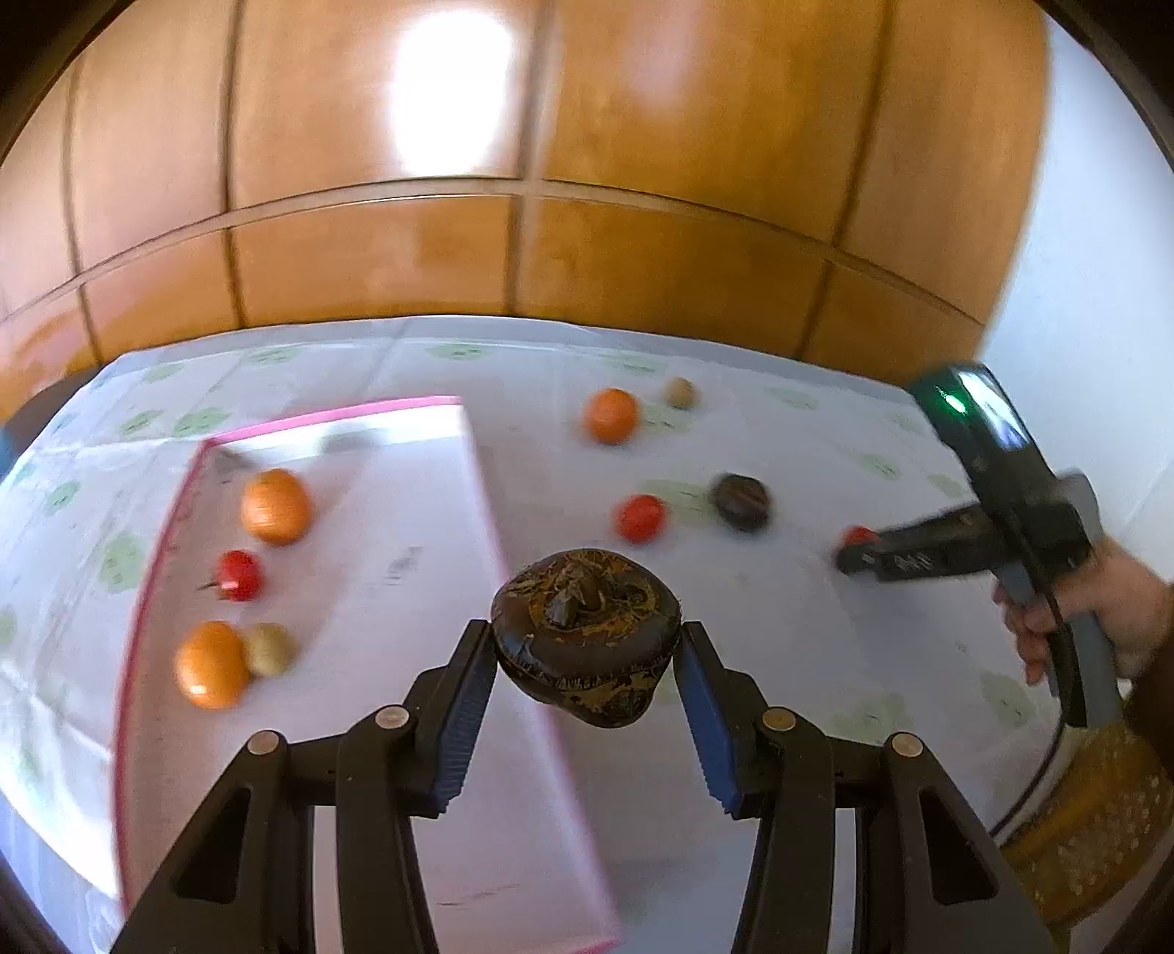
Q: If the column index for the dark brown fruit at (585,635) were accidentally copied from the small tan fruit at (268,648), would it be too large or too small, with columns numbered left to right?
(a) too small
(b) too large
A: (a) too small
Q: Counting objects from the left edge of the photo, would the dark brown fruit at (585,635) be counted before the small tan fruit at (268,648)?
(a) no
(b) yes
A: (a) no
